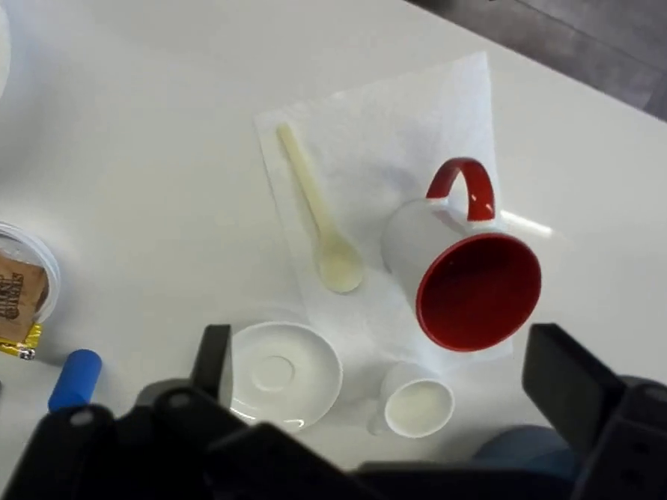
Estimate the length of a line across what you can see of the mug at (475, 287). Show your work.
True size ≈ 12.4 cm
Edge pixels: (423, 198), (505, 338)
Size in the image = √((505 - 423)² + (338 - 198)²) = 162 px
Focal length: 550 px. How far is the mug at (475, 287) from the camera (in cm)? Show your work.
Distance = focal length × true size / size in the image = 550 × 12.4 / 162 = 42.1 cm
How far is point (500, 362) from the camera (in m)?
0.528
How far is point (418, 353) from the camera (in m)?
0.512
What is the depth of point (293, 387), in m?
0.508
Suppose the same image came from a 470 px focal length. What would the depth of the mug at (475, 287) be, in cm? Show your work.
Distance = focal length × true size / size in the image = 470 × 12.4 / 162 = 36.0 cm
